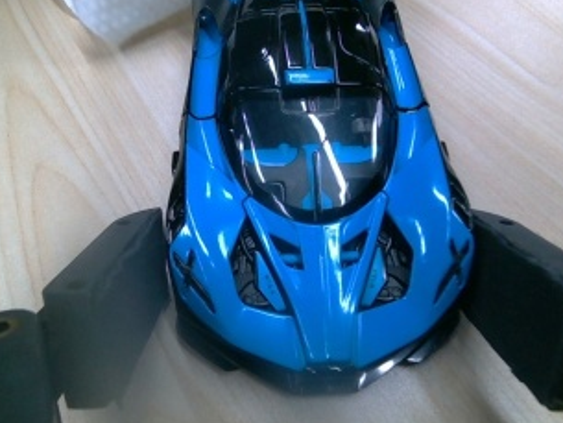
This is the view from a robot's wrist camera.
How far does the camera sit from pixel 375,231? Report lengths in centimeters.
approximately 7.7 cm

How far does the camera sit from pixel 473,250? Report lengths in centimeters.
approximately 8.1 cm

How far does the camera sit from pixel 82,379? Report lengths in centimeters.
approximately 6.5 cm

How far does the camera sit from pixel 231,69? Report lengths in centimeters.
approximately 8.8 cm

How far does the camera sit from pixel 244,143? Report lengths in centimeters.
approximately 8.0 cm

How far does the camera sit from pixel 150,156? Report lengths in centimeters.
approximately 12.7 cm

